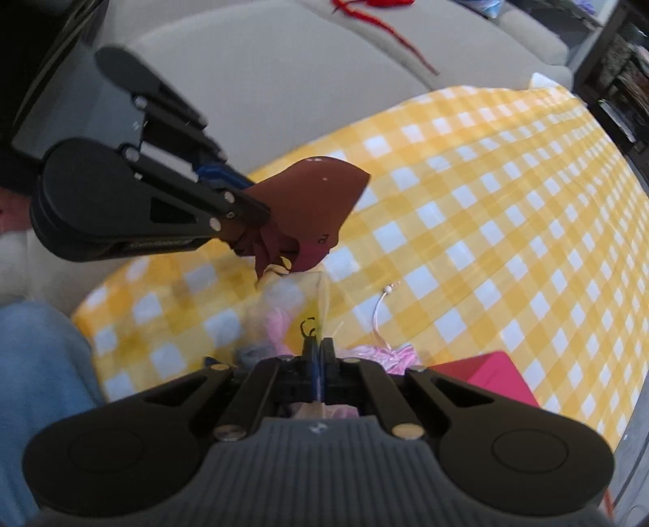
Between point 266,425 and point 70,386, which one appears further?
point 70,386

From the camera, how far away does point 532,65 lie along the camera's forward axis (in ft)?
1.880

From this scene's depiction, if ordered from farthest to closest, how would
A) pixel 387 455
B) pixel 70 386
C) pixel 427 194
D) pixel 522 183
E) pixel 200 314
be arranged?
pixel 522 183
pixel 427 194
pixel 200 314
pixel 70 386
pixel 387 455

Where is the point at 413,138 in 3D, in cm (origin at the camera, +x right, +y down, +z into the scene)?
(12.2, -17.6, 35.4)

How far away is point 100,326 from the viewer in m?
0.244

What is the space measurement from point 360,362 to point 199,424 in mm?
65

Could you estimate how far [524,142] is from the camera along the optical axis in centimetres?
38.9

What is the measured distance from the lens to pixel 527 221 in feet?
1.078

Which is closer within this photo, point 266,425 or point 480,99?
point 266,425

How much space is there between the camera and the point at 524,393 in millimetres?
143

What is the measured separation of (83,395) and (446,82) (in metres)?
0.678

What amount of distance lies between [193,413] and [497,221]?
1.219 feet

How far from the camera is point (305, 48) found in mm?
436

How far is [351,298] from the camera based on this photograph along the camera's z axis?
276 mm

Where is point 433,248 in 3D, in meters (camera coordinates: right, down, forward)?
(0.118, -0.027, 0.302)

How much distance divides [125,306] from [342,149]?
0.292 meters

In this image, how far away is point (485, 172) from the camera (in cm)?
35.0

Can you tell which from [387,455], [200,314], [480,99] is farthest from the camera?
[480,99]

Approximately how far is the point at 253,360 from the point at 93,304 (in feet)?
0.617

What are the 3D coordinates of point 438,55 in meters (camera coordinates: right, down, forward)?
(0.245, -0.451, 0.473)

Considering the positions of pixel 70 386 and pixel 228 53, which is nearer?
pixel 70 386

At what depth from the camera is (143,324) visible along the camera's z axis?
248 millimetres

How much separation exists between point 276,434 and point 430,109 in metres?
0.450
